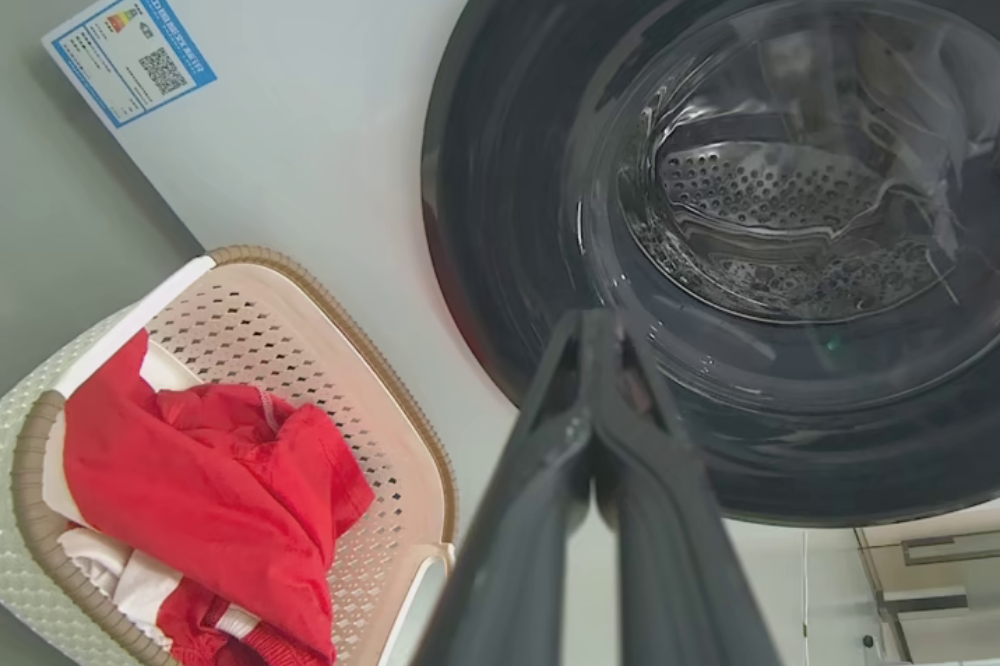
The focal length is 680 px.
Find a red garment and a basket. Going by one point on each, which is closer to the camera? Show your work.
Red garment: pixel (217, 481), depth: about 43.3 cm
Basket: pixel (247, 323), depth: about 48.7 cm
Comparison: 43.3 < 48.7
Closer: red garment
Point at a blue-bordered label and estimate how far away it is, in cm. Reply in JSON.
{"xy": [136, 62], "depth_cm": 45.9}
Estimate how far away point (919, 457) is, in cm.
50.2
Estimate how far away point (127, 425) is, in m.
0.409
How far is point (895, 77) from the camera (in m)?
0.397
